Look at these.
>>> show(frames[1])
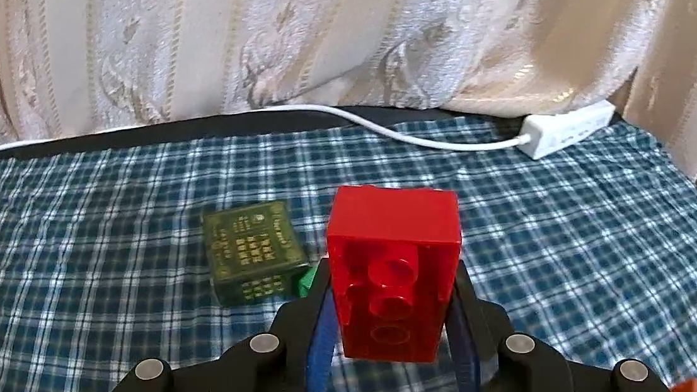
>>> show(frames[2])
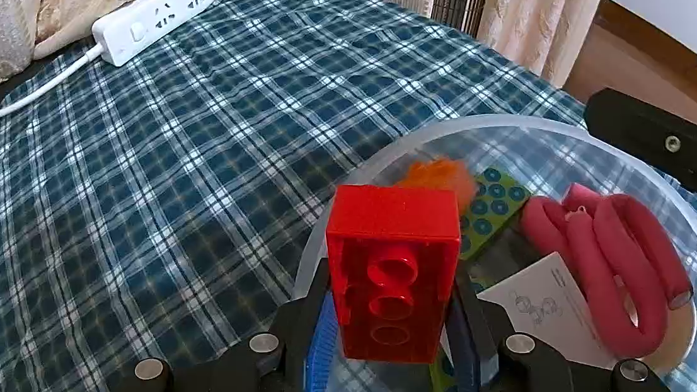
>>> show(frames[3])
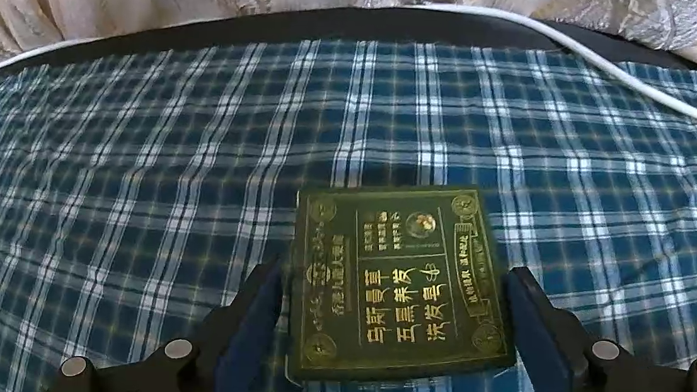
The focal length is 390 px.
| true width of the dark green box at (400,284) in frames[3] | 7cm. |
